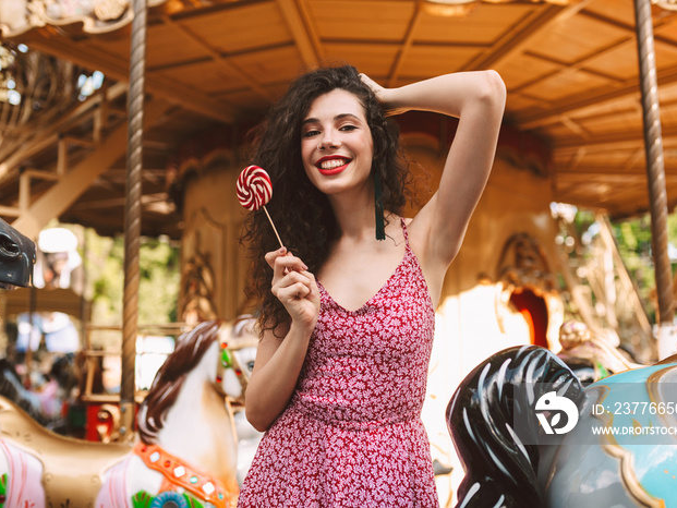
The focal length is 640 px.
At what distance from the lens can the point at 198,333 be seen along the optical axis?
344 centimetres

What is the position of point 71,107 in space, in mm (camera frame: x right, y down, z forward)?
(-3050, -1674, 7357)

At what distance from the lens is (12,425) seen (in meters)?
3.59

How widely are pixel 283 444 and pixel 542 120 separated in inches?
279

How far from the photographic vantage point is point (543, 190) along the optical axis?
327 inches

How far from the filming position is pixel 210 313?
768 cm

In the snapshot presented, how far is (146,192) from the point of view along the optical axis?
36.6 ft

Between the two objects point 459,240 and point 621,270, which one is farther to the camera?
point 621,270

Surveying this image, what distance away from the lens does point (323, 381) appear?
4.73 ft

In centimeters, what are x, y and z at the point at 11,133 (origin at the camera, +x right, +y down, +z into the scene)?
(-354, -130, 697)

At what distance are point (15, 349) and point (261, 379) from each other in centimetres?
1603

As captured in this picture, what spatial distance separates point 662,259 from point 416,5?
260 centimetres

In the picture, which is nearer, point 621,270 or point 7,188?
point 7,188

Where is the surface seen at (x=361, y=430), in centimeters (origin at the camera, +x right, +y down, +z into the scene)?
(5, 38, 140)

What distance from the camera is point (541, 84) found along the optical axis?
22.0 feet

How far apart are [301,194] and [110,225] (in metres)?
12.3

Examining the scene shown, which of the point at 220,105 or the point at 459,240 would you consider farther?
the point at 220,105

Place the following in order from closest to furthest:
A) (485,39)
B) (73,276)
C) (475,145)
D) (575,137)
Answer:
(475,145), (485,39), (575,137), (73,276)

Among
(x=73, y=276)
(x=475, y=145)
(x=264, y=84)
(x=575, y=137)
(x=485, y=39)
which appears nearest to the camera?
(x=475, y=145)

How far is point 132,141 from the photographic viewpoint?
160 inches

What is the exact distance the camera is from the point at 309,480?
4.55ft

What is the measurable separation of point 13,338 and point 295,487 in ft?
62.3

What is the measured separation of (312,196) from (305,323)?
44cm
